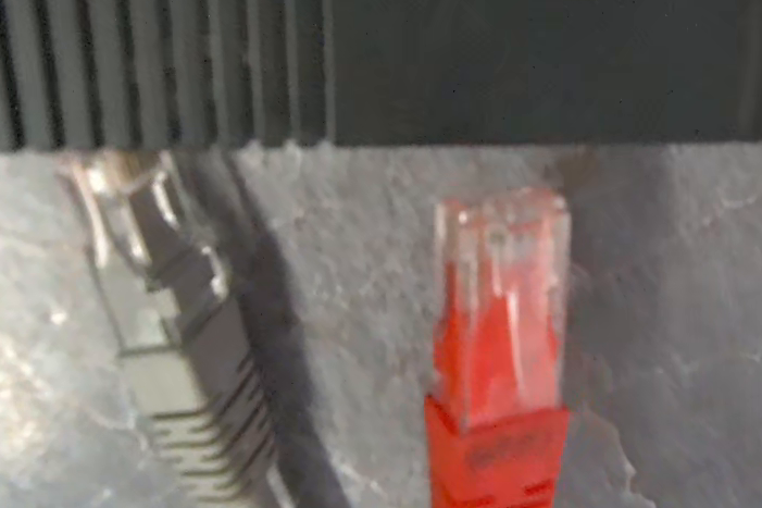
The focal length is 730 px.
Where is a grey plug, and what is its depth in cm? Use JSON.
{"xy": [150, 276], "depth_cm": 8.1}
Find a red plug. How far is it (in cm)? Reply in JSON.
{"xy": [500, 345], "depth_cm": 7.3}
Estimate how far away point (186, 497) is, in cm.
10.3
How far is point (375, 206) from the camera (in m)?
0.10
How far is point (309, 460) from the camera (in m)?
0.10
